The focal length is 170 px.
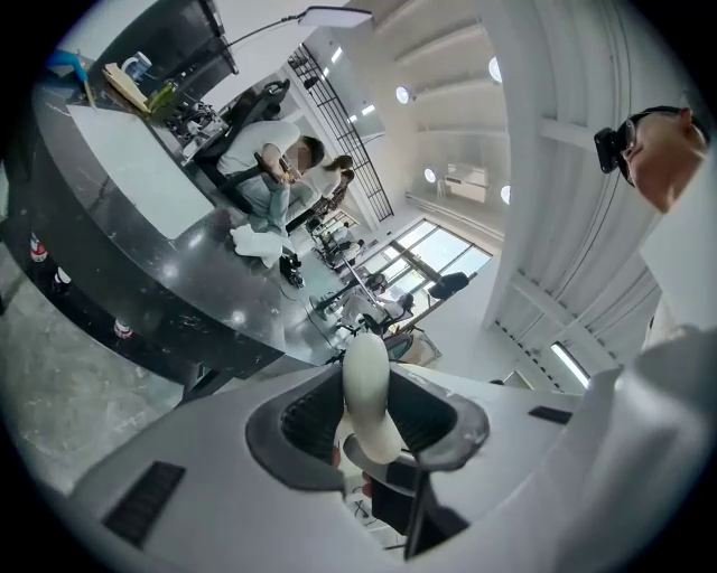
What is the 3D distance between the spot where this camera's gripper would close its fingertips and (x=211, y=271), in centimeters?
34.7

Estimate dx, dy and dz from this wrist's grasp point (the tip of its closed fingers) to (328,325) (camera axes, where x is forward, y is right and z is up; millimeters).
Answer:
(2263, -489, -569)

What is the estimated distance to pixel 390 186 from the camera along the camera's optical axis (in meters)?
6.350

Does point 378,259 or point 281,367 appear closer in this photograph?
point 281,367

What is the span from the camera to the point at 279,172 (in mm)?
1004

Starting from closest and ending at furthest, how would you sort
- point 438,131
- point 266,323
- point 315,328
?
point 266,323, point 315,328, point 438,131

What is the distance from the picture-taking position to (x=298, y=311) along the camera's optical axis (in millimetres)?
1799

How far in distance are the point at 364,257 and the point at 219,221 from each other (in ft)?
20.868

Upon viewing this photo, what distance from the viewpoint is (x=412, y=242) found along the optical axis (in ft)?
20.907

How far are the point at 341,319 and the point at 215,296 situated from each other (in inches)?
105.49

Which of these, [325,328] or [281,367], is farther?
[325,328]

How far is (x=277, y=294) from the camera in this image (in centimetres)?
46.2

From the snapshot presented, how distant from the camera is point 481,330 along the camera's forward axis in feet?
11.437

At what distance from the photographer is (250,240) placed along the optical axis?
0.415 m

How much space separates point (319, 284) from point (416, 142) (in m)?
6.564

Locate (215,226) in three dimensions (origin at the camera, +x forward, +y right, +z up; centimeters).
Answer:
(35.3, -38.6, 14.6)

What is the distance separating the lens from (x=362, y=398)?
8.1 cm

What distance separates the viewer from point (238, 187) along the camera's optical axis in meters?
0.901

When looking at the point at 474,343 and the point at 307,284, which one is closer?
the point at 307,284

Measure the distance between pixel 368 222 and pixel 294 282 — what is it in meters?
5.353

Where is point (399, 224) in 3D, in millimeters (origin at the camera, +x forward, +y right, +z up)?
(6679, 1525, 2376)

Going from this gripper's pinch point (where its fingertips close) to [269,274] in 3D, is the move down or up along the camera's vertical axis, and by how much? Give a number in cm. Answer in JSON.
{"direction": "up", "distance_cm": 7.6}

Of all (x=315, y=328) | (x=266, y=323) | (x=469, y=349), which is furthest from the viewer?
(x=469, y=349)

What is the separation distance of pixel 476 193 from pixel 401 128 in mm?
3587

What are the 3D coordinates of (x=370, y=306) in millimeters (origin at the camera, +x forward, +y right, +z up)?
(2600, 125, -373)

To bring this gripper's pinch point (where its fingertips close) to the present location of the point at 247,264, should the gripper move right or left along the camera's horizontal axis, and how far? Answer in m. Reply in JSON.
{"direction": "left", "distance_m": 0.320}

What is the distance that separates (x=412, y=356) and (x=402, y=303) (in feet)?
6.249
